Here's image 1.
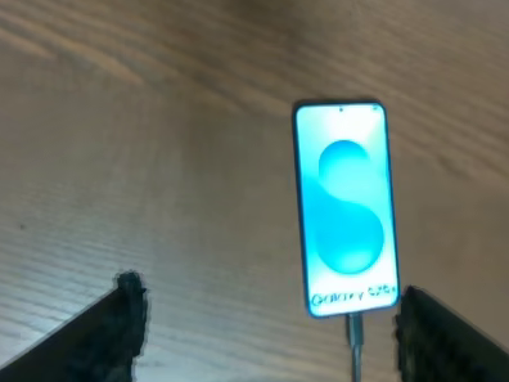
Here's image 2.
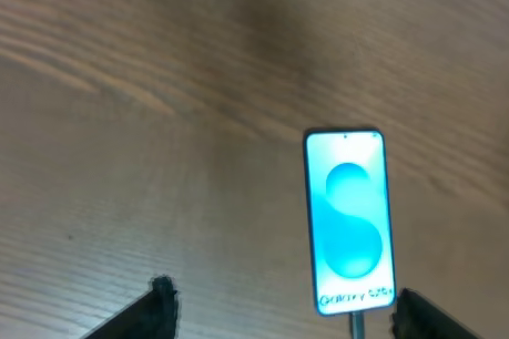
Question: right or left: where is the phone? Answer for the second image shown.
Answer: Right.

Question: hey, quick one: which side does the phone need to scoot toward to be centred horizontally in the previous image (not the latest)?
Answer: Left.

